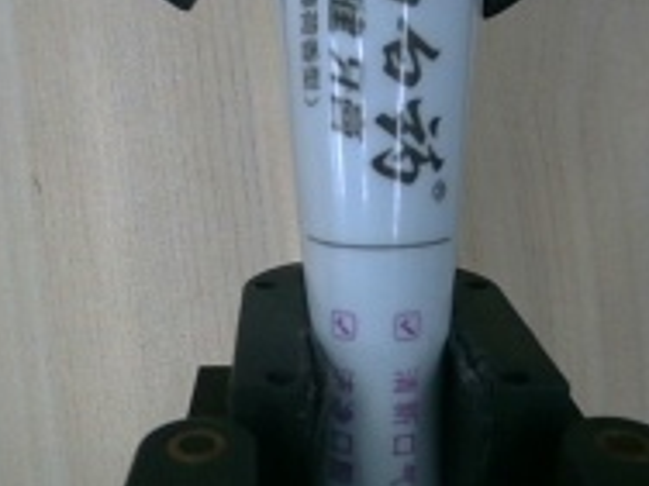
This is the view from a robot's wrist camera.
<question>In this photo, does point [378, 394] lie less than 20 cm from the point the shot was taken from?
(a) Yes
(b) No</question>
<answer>a</answer>
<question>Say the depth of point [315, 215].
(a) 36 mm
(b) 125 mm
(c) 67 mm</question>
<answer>c</answer>
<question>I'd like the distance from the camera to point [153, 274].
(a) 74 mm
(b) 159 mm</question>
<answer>b</answer>
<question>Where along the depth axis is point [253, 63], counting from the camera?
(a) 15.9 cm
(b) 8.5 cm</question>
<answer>a</answer>
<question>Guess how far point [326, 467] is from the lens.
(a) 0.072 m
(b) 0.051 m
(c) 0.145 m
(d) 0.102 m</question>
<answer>a</answer>
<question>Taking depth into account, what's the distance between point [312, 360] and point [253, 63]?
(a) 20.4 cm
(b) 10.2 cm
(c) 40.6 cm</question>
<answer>b</answer>
